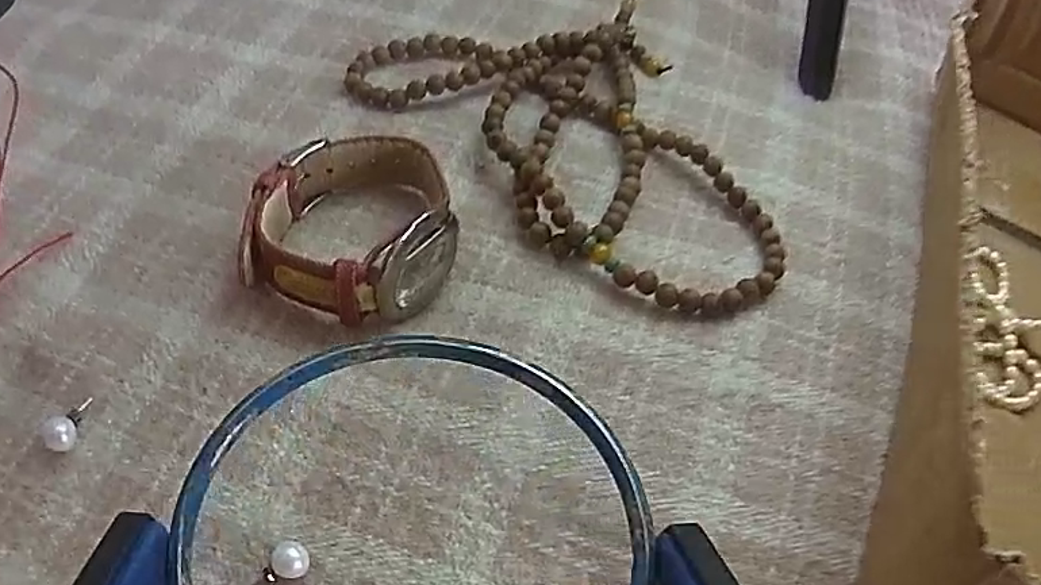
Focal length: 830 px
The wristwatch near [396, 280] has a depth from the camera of 0.212 m.
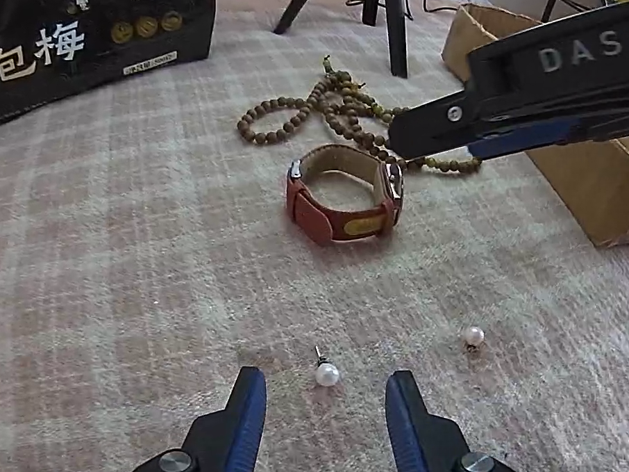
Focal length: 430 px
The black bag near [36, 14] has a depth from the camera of 0.210 m.
